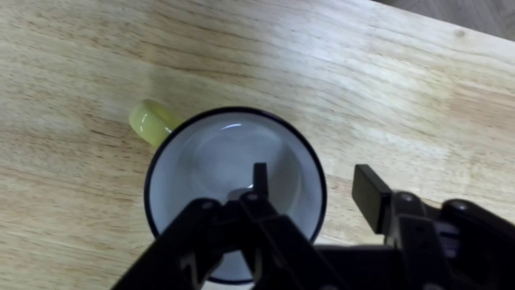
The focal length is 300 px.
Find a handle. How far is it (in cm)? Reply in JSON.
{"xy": [153, 121], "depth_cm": 20.7}
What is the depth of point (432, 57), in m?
0.231
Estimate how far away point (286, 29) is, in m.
0.226
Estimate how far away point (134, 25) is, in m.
0.222
